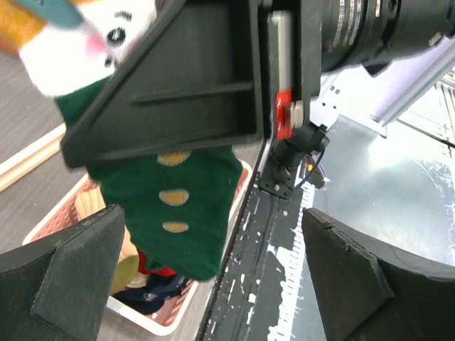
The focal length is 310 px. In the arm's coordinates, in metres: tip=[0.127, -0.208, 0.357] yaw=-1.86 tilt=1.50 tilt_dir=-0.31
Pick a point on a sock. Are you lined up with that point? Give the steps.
Sock: pixel (171, 190)
Where the gripper would land, going straight down: (148, 322)
Offset right in the picture ≈ -0.018 m (measured in the arm's xy plane; from this camera angle, the point appears right of the landing spot)
Offset up in the picture ≈ 0.021 m
Picture right, in the arm's axes = (cos(yaw), sin(yaw)) = (cos(-1.86), sin(-1.86)) = (-0.285, -0.958)
Picture up, in the arm's axes = (-sin(yaw), cos(yaw)) = (0.958, -0.285)
Move = offset right · picture right + offset up · picture up = -0.018 · (-0.285, -0.958) + 0.021 · (0.958, -0.285) = (0.025, 0.011) m
New position = tip + move = (0.127, -0.208) + (0.025, 0.011) = (0.152, -0.197) m
Distance to move = √(0.025² + 0.011²) = 0.027 m
Lined up (within 0.02 m)? 0.027 ≥ 0.02, so no
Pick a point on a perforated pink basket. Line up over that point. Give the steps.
Perforated pink basket: pixel (56, 218)
Where the gripper would land, going straight down: (148, 322)
Offset right in the picture ≈ -0.137 m
Offset up in the picture ≈ 0.109 m
Picture right, in the arm's axes = (cos(yaw), sin(yaw)) = (cos(-1.86), sin(-1.86)) = (-0.285, -0.958)
Picture up, in the arm's axes = (-sin(yaw), cos(yaw)) = (0.958, -0.285)
Move = offset right · picture right + offset up · picture up = -0.137 · (-0.285, -0.958) + 0.109 · (0.958, -0.285) = (0.143, 0.100) m
New position = tip + move = (0.127, -0.208) + (0.143, 0.100) = (0.270, -0.108) m
Distance to move = √(0.143² + 0.100²) = 0.174 m
Lined up already (within 0.02 m)? 0.174 ≥ 0.02, so no
